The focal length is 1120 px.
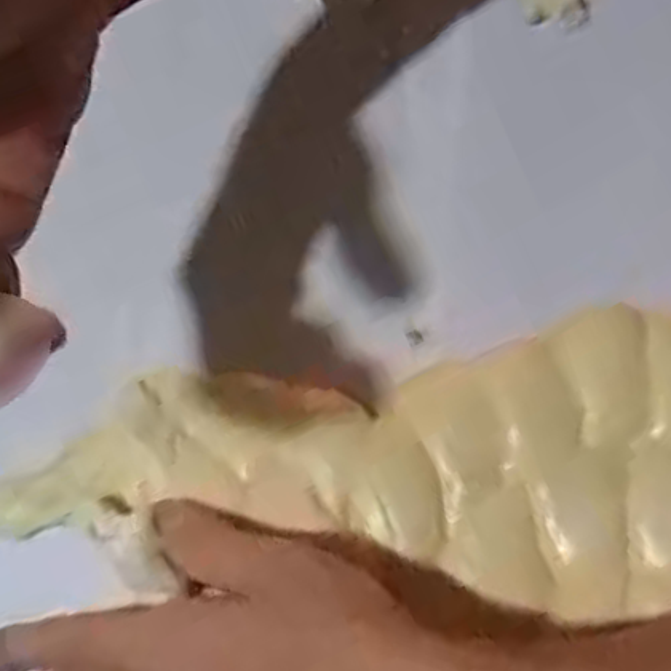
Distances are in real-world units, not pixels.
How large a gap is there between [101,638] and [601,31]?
0.315m

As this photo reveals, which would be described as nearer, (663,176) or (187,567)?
(187,567)

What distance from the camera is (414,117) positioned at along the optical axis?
18.83 inches

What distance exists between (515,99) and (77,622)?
271 millimetres

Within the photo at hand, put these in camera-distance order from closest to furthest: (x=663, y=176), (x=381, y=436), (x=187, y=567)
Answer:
(x=187, y=567), (x=381, y=436), (x=663, y=176)

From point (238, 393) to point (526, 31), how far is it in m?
0.201

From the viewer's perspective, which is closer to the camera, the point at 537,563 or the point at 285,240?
the point at 537,563

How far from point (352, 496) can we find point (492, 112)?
17.8 cm

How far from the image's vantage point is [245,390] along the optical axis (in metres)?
0.436

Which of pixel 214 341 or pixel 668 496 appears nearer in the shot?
pixel 668 496

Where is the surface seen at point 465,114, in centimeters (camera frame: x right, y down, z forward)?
(5.6, -9.5, 47.7)

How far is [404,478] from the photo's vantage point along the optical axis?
16.21 inches

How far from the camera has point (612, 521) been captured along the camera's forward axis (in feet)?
1.318

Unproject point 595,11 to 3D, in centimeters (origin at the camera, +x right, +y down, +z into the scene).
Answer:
(11.2, -13.9, 47.7)

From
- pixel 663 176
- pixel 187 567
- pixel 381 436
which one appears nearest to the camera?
pixel 187 567

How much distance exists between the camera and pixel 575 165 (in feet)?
1.523

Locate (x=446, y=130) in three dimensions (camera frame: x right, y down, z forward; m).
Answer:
(0.047, -0.088, 0.476)

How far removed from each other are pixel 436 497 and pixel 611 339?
0.301 feet

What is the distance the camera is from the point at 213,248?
460 millimetres

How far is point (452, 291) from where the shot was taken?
1.500 ft

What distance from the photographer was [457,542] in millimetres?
404

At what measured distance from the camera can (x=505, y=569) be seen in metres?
0.400

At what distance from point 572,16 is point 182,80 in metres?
0.184
